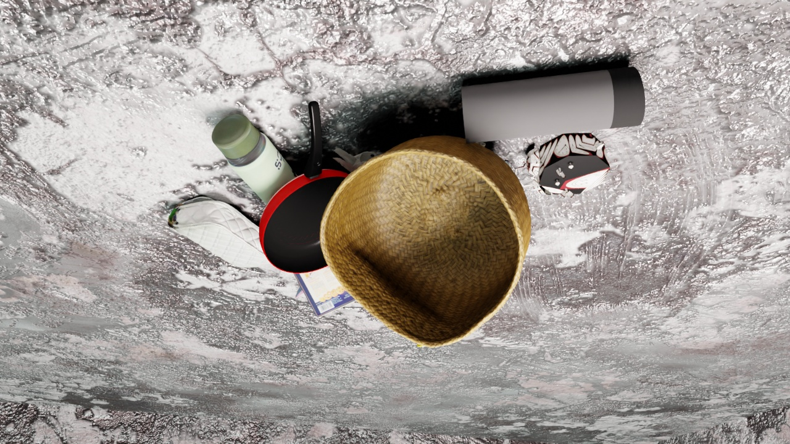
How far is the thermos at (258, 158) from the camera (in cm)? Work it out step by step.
Edge pixels: (219, 121), (281, 187)
Actual span across the view ≈ 15.3 cm
Apparent span = √((281 - 219)² + (187 - 121)²) = 91 px
Focal length ≈ 570 px
Depth = focal length · actual span / apparent span = 570 · 15.3 / 91 = 95.8 cm
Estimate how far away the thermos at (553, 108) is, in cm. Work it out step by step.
Edge pixels: (463, 115), (644, 94)
Actual span across the view ≈ 26.0 cm
Apparent span = √((644 - 463)² + (115 - 94)²) = 182 px
Depth = focal length · actual span / apparent span = 570 · 26.0 / 182 = 81.4 cm
